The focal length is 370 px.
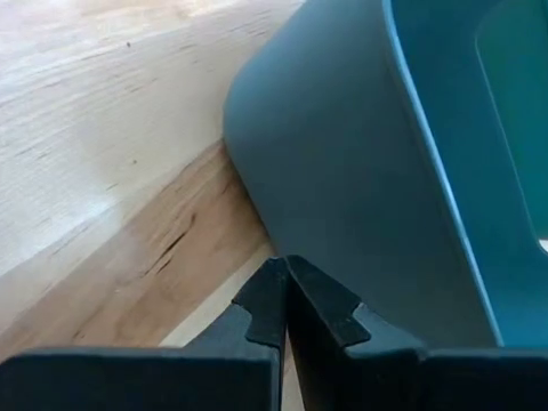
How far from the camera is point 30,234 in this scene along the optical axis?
9.7 cm

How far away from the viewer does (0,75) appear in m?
0.097

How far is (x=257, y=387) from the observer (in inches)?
1.40

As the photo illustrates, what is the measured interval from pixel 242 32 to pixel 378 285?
116 millimetres

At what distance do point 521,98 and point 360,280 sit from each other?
0.133 meters

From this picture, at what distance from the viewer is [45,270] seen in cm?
9.9

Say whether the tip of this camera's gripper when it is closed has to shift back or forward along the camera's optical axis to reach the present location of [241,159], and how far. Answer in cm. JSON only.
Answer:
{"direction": "forward", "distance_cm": 2.4}

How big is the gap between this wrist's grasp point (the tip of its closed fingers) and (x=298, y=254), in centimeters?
2.6

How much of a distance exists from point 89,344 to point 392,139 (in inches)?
3.94

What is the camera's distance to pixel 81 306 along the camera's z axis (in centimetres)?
10.4

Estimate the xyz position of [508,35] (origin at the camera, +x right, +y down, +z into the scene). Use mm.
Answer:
(105, -76, 171)

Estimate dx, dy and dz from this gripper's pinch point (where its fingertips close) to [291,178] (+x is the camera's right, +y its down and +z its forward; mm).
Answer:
(1, -29, 10)

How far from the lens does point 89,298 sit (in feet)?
0.346

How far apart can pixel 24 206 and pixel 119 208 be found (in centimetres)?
2.6

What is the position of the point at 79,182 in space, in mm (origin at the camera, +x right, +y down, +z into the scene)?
(-58, -7, 107)

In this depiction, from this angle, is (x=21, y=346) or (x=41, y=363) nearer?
(x=41, y=363)

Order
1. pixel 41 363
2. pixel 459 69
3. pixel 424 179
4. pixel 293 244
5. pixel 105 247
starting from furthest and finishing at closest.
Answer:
pixel 459 69 > pixel 293 244 > pixel 105 247 > pixel 424 179 > pixel 41 363

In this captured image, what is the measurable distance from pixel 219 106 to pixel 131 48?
38 millimetres

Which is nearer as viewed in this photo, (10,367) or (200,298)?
(10,367)

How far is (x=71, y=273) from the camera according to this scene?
0.103 meters

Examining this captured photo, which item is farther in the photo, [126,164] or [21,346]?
[126,164]

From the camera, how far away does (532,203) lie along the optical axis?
200 mm

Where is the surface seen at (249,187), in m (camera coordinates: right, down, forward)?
(-0.009, -0.007, 0.138)

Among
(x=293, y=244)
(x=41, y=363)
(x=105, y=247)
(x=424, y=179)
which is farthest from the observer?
(x=293, y=244)

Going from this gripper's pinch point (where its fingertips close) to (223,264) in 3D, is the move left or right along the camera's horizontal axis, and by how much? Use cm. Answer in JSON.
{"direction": "left", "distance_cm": 2.3}

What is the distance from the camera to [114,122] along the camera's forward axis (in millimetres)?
116

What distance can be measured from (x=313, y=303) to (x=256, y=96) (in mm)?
73
